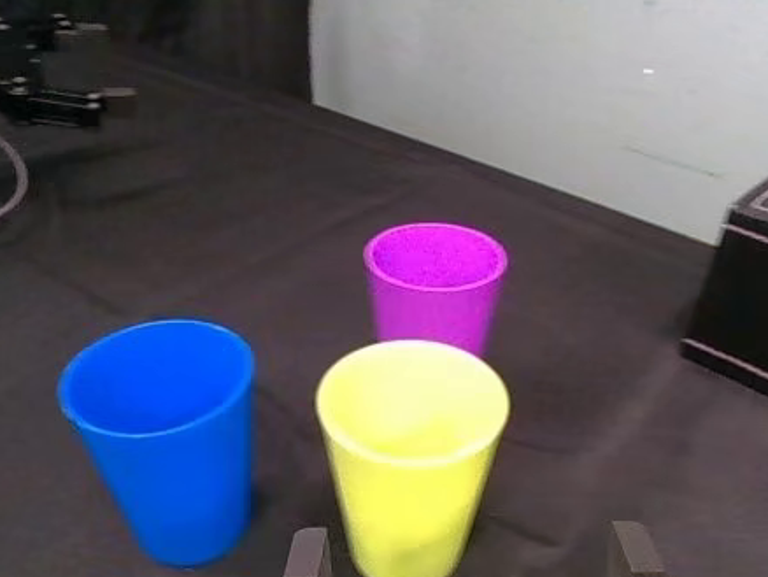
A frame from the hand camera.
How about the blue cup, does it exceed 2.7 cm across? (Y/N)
Y.
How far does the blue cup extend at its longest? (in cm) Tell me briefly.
It's 9.1 cm long.
